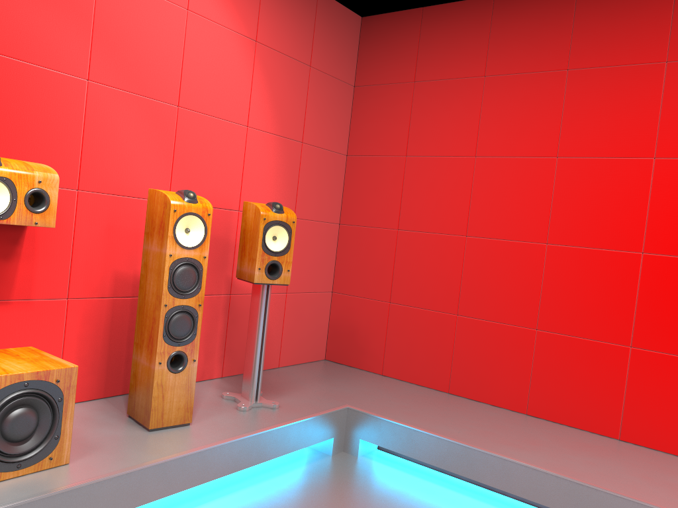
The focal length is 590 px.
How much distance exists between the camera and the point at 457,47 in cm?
376

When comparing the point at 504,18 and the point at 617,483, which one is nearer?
the point at 617,483

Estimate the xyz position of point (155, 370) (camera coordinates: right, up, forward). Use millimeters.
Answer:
(-780, -498, 2502)

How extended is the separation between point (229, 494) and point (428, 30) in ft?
10.0

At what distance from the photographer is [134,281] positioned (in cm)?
296

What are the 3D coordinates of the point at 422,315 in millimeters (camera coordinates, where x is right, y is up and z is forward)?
(548, -401, 3840)

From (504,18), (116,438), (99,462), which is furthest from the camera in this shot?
(504,18)

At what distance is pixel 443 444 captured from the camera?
2.85 m

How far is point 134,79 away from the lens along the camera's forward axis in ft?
9.31

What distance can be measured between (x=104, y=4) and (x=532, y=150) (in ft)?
7.85

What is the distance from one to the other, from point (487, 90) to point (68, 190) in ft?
8.07

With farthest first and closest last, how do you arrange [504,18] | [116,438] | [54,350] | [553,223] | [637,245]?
1. [504,18]
2. [553,223]
3. [637,245]
4. [54,350]
5. [116,438]

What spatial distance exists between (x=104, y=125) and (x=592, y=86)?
8.46ft

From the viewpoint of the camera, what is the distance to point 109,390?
115 inches

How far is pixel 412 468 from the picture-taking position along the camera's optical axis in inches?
121

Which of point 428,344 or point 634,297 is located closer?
point 634,297

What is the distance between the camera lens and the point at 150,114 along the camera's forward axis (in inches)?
115

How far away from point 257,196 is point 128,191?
0.89 metres

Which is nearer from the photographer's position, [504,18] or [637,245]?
[637,245]

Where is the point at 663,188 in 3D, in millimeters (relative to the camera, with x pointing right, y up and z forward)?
(1676, 341, 3036)

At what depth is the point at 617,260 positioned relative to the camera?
10.3 feet

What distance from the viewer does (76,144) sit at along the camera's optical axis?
2.64 metres

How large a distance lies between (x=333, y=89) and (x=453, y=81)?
2.70 feet
